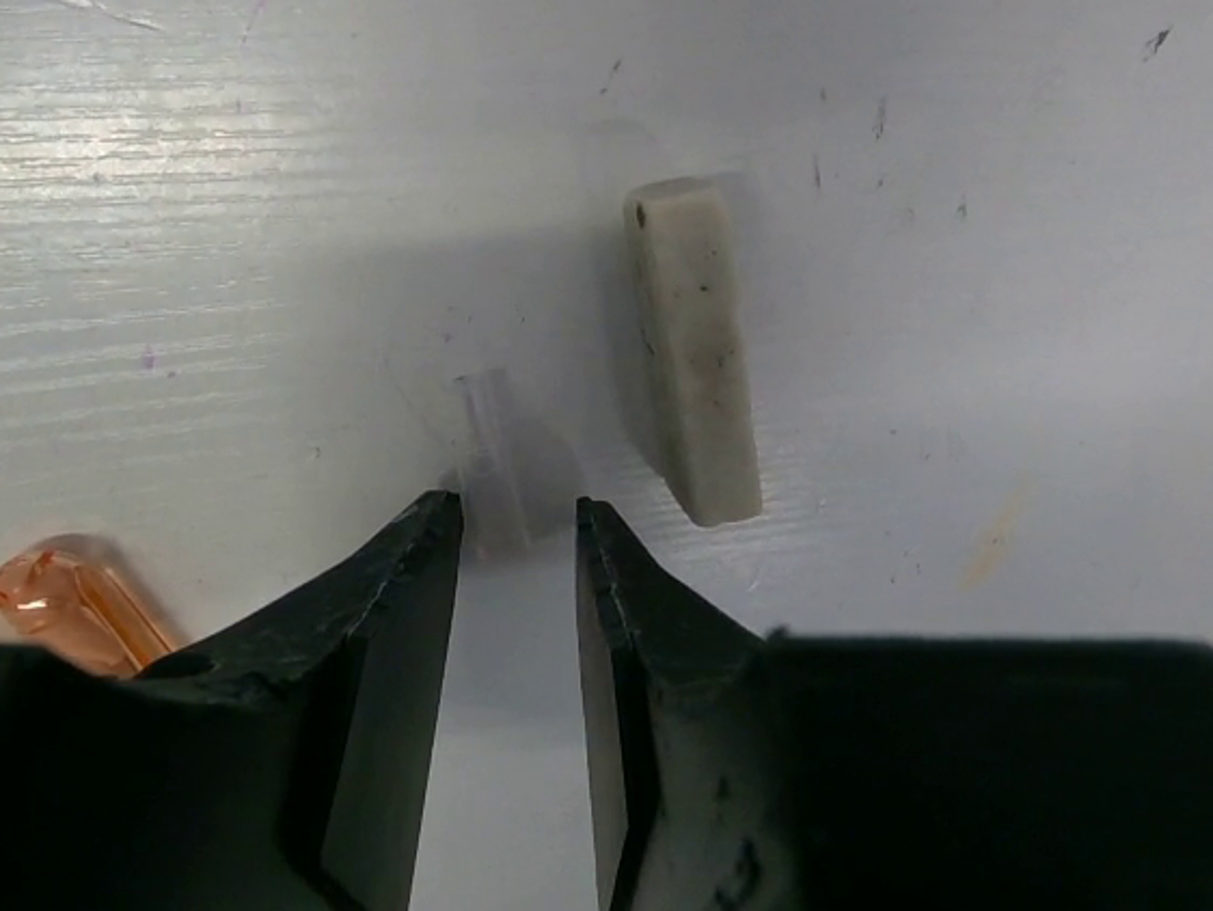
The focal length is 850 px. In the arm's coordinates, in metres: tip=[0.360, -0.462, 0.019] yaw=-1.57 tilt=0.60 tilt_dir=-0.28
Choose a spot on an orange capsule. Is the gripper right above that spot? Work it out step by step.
Orange capsule: at (52, 599)
Spot straight below the gripper: (507, 506)
Error right in the picture ≈ -0.076 m
Error up in the picture ≈ -0.010 m
Picture right, in the arm's axes = (cos(yaw), sin(yaw)) = (cos(-1.57), sin(-1.57)) = (0.001, -1.000)
Picture up, in the arm's axes = (-sin(yaw), cos(yaw)) = (1.000, 0.001)
Move = error right × picture right + error up × picture up = -0.076 × (0.001, -1.000) + (-0.010) × (1.000, 0.001) = (-0.010, 0.076) m
Goal = tip + move = (0.360, -0.462) + (-0.010, 0.076) = (0.350, -0.386) m
Length of the move = √((-0.010)² + 0.076²) = 0.077 m
Lined up (within 0.02 m)? 0.077 ≥ 0.02, so no
